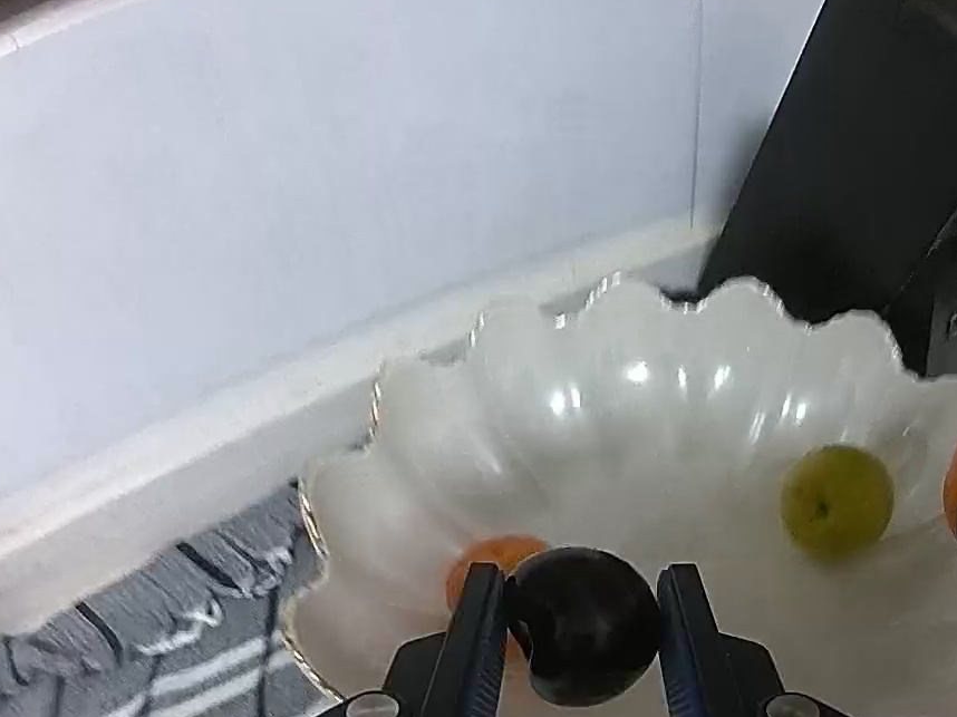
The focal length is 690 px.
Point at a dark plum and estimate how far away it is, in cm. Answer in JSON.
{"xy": [586, 619], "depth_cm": 11.1}
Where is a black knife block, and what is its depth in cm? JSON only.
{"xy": [889, 172], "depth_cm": 27.3}
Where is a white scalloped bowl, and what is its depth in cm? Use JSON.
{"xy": [641, 428], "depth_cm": 33.0}
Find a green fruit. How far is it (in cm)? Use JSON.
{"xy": [840, 488], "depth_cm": 25.7}
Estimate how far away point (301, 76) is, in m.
0.243
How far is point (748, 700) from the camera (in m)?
0.078
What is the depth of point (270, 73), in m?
0.234
